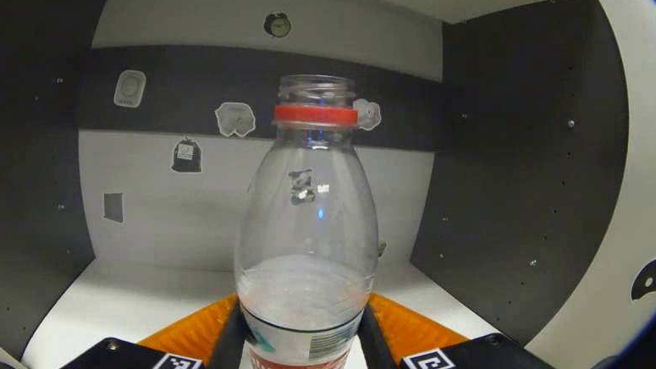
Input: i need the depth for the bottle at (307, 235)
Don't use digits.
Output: Three inches.
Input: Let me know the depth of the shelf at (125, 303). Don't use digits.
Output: Nine inches.
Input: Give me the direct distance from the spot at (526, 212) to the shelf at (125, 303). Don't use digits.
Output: Eighteen inches.
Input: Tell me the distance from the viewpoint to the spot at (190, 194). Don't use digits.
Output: Twelve inches.
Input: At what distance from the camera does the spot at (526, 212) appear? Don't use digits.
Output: Nine inches.
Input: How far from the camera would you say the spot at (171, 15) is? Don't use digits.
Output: Nine inches.
